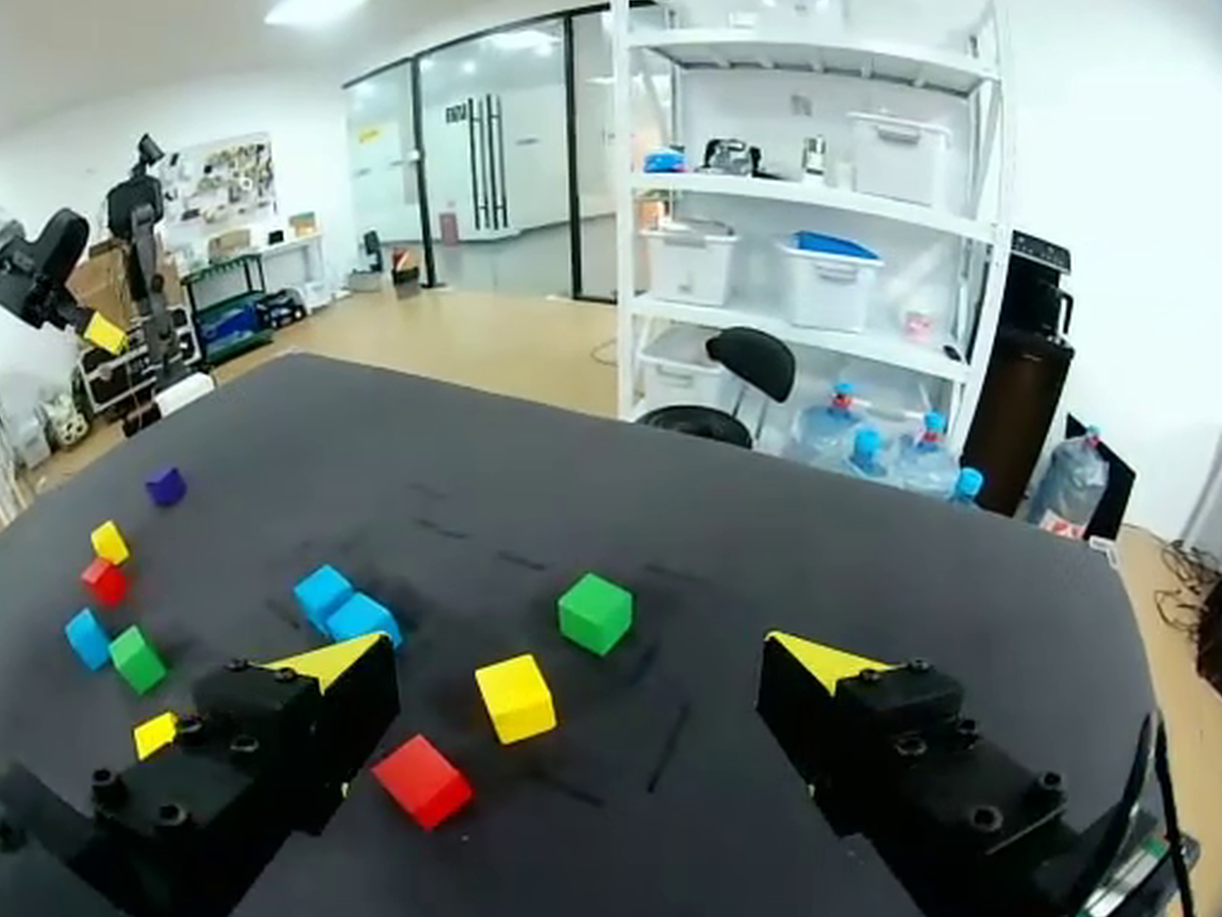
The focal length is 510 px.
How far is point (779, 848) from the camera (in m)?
0.169
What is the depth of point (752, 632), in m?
0.283
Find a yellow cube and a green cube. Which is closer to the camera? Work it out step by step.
Yellow cube: pixel (514, 694), depth ≈ 22.0 cm
Green cube: pixel (594, 613), depth ≈ 26.5 cm
Compare the depths: 22.0 < 26.5
Closer to the camera: yellow cube
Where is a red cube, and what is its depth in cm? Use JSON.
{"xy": [423, 778], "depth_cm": 18.0}
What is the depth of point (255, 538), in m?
0.355
